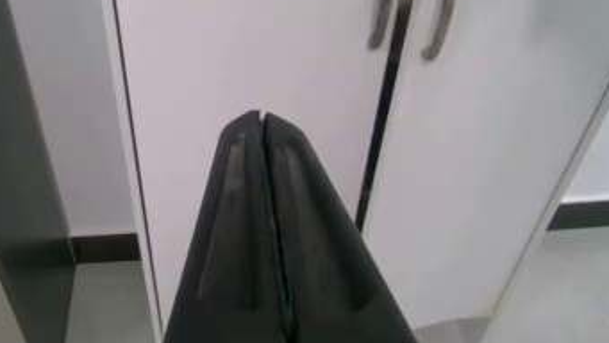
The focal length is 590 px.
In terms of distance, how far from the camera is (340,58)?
52.7cm

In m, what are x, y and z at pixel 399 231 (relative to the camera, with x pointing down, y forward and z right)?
(0.069, 0.703, 0.106)

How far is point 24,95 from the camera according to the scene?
2.409 feet

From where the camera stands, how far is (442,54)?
1.786ft

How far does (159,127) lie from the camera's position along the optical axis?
54.2cm

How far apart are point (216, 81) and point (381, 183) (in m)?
0.22

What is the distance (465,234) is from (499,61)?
0.792 ft

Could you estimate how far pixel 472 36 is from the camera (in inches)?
21.16

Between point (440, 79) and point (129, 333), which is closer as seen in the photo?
point (440, 79)

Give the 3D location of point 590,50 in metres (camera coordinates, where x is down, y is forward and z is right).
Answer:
(-0.111, 0.574, 0.257)

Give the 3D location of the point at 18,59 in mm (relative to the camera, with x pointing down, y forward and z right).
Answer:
(-146, 713, -373)

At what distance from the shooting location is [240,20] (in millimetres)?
483

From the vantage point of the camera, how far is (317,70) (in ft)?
1.74

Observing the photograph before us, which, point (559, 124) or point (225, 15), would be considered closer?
point (225, 15)

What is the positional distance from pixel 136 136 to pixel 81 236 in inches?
19.04

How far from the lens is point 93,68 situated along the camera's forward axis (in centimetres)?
75.5

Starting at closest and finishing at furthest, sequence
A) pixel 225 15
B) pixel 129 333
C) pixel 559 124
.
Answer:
pixel 225 15 < pixel 559 124 < pixel 129 333

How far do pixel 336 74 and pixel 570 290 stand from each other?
0.72 metres

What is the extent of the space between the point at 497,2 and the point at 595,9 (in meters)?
0.09

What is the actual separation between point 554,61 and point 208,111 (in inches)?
12.69

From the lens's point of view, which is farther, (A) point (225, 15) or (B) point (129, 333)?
(B) point (129, 333)

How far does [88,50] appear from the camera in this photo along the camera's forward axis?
2.422 ft

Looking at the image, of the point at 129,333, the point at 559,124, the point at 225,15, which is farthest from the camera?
the point at 129,333
